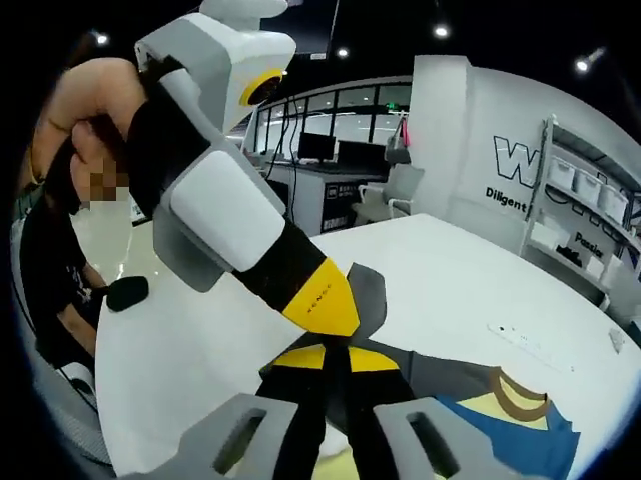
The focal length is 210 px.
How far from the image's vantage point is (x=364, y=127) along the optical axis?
3.281 m

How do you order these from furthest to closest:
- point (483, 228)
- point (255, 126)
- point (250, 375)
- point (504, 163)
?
point (255, 126) → point (504, 163) → point (483, 228) → point (250, 375)

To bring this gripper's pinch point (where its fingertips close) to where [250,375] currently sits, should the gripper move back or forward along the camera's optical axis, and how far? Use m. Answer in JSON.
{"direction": "forward", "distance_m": 0.066}

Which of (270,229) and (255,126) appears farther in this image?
(255,126)

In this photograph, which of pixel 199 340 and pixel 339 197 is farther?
pixel 339 197

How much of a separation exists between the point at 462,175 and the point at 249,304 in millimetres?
2553

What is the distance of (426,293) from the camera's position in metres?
0.375

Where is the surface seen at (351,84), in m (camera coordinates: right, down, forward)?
(0.344, -3.104, 3.040)

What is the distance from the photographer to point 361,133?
132.53 inches

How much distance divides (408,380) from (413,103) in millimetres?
2755

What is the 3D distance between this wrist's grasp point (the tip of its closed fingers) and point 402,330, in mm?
192

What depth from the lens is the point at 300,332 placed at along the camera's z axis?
265 millimetres

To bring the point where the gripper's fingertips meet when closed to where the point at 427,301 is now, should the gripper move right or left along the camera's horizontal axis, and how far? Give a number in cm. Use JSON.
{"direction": "right", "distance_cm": 16.1}

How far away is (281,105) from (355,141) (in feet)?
10.335

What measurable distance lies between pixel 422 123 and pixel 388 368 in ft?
8.678

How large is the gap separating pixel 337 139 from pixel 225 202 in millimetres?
4295

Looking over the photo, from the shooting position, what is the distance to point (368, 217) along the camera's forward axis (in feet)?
6.047

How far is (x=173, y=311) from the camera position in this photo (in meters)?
0.247

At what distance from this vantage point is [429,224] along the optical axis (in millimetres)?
802

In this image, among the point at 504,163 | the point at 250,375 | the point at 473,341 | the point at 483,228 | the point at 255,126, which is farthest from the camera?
the point at 255,126

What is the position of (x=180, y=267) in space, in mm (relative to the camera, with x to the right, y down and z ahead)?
(-54, 6, 62)

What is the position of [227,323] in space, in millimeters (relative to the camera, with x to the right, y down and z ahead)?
(-145, 101, 255)

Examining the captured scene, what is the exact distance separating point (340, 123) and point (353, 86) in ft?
2.722

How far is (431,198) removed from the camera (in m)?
2.180

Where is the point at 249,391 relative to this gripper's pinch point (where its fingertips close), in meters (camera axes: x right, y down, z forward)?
(-0.098, 0.094, 0.047)

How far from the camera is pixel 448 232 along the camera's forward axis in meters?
0.747

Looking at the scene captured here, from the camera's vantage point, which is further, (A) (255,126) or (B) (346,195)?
(A) (255,126)
